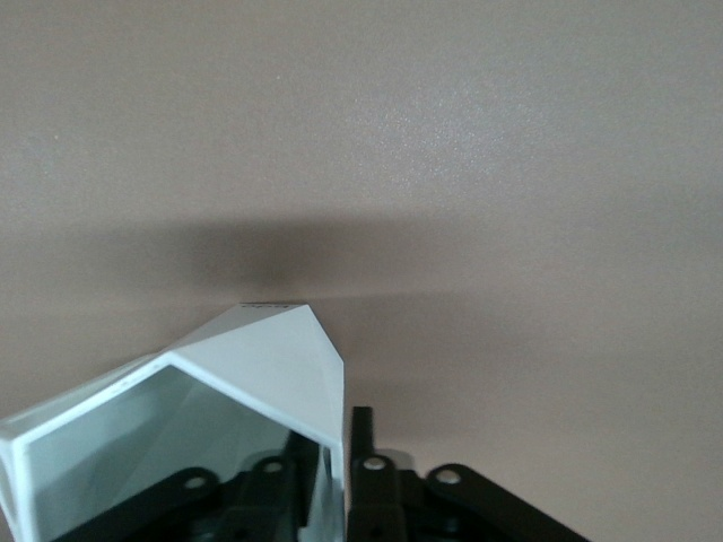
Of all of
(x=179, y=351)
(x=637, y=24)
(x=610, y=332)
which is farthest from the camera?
(x=610, y=332)

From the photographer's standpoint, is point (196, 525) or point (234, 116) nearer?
point (196, 525)

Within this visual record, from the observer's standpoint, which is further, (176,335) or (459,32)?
(176,335)

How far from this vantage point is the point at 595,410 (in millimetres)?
197

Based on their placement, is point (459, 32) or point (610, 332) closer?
point (459, 32)

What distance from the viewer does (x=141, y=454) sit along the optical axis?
14.6cm

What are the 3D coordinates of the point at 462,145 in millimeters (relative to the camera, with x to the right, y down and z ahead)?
(40, -52, 177)

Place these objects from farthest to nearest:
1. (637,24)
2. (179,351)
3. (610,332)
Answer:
(610,332) > (637,24) > (179,351)

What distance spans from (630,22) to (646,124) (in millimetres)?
39

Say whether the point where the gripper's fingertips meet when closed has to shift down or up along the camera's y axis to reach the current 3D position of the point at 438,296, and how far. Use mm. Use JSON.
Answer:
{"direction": "up", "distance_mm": 50}

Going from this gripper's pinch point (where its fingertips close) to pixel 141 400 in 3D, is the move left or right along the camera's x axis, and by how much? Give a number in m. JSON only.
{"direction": "left", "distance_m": 0.067}

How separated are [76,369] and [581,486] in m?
0.24

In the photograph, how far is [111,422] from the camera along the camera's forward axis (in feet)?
0.45

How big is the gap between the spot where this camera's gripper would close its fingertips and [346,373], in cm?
3.6

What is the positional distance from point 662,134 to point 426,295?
115 mm

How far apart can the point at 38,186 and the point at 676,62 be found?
0.866 feet

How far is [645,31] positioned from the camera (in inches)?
6.60

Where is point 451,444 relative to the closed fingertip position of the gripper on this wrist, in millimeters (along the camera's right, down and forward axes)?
(51, 20, 38)

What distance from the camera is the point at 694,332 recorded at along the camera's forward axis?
189mm

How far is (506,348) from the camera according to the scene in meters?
0.19

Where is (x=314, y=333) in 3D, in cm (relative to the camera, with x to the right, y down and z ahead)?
(-1.9, 2.4, 16.9)

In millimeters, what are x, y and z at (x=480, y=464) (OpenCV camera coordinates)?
(55, 91, 205)

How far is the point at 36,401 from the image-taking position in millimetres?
202

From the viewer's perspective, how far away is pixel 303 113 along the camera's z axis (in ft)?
0.58

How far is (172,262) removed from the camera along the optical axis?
0.618ft

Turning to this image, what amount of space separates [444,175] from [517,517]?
126mm

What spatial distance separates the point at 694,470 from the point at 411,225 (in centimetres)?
17.5
